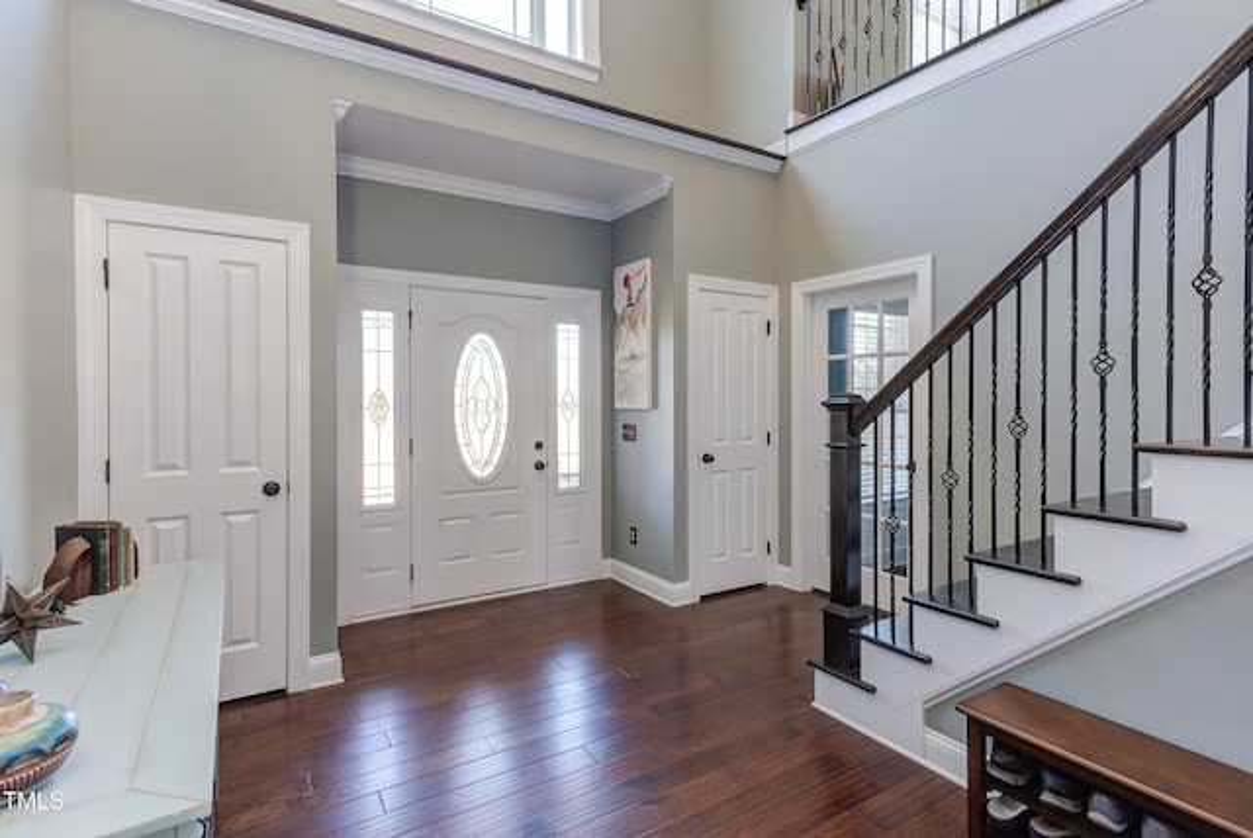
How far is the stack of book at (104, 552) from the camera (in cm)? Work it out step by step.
Edges: (55, 548), (139, 548)
True size ≈ 25.6 cm
Size in the image = 139 − 55 = 84 px
Focal length ≈ 620 px
Distance = focal length × true size / size in the image = 620 × 25.6 / 84 = 189.0 cm
